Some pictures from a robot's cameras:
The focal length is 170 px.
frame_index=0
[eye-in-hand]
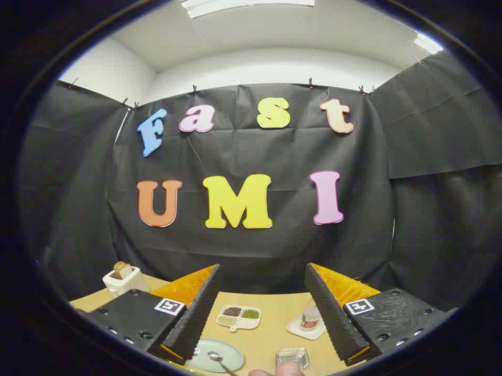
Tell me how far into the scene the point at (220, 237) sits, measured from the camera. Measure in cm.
78.2 cm
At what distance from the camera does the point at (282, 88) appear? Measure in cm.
84.4 cm
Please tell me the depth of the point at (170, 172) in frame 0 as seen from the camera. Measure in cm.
84.3 cm
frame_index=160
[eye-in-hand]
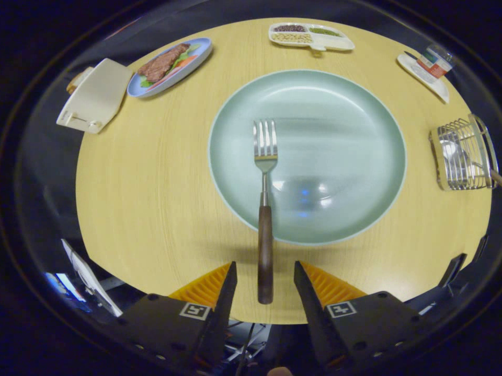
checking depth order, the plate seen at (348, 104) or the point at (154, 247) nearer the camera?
the plate seen at (348, 104)
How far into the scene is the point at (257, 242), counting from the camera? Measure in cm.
17.1 cm
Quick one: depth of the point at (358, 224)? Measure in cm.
13.4 cm
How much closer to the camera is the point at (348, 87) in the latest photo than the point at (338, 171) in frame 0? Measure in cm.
60.4 cm
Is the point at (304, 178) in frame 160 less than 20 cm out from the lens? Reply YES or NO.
YES
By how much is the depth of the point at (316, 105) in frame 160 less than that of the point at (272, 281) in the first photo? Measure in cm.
56.9 cm
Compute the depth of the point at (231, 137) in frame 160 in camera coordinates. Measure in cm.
17.2 cm
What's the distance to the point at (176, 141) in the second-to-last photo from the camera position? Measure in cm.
86.2 cm
